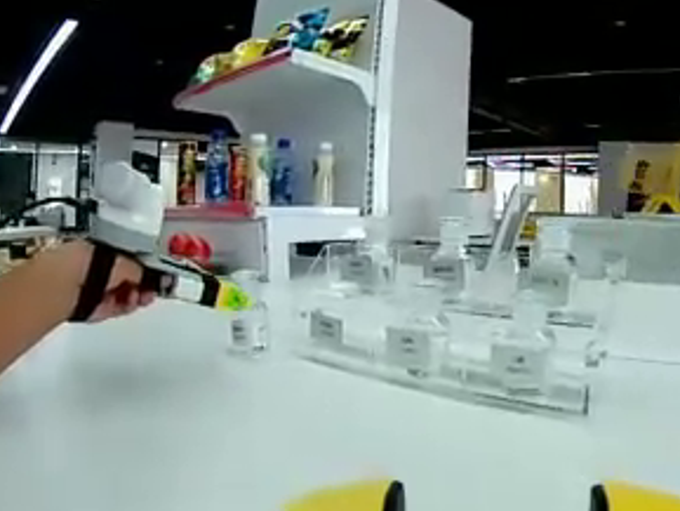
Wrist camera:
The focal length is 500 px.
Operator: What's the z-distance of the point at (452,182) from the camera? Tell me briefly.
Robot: Relative to the camera, the point at (452,182) sits at a depth of 144.4 inches.
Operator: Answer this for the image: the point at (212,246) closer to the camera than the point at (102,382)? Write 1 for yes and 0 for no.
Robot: 0
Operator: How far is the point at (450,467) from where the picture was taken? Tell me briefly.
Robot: Along the camera's viewing axis, the point at (450,467) is 11.8 inches out.
